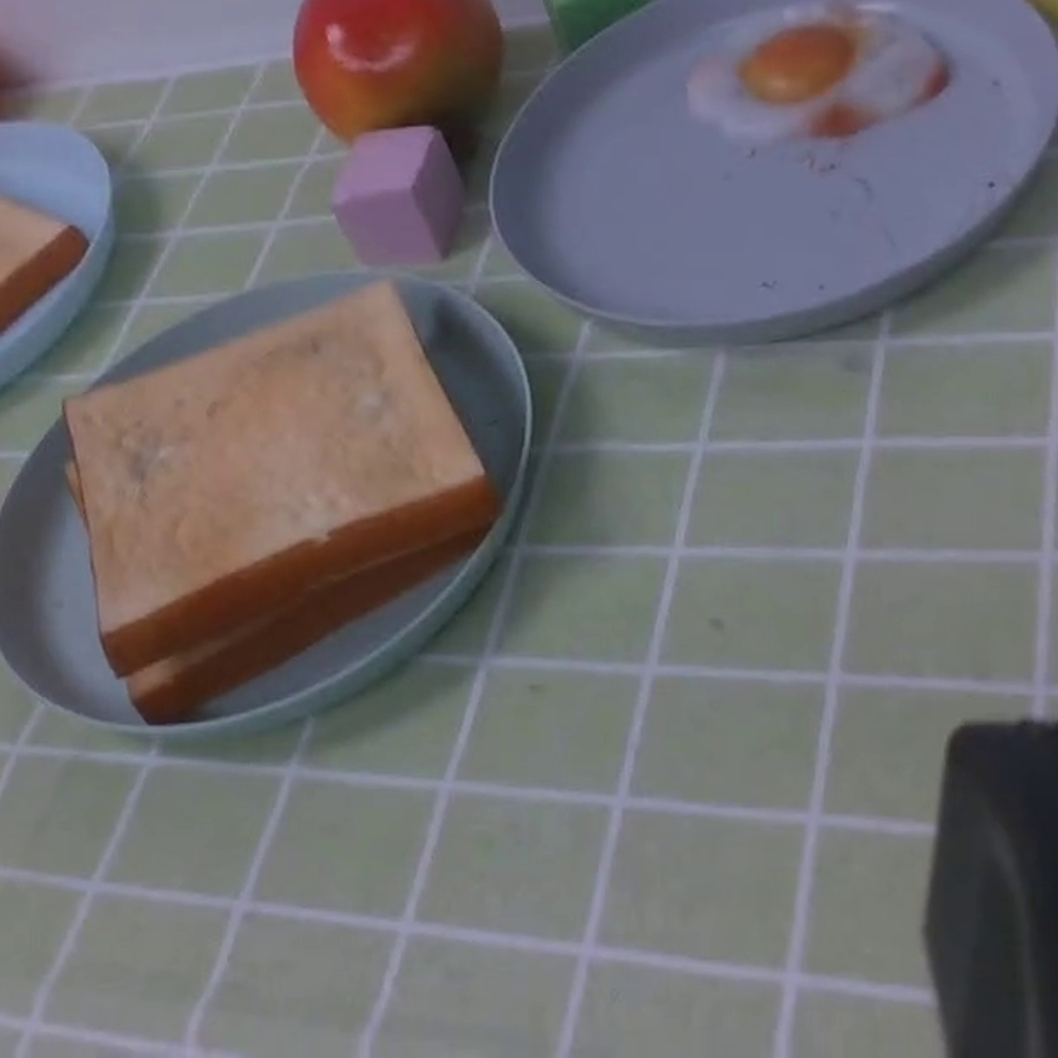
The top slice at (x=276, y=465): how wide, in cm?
Approximately 11.2 cm
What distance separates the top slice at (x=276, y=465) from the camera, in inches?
Approximately 18.1 in
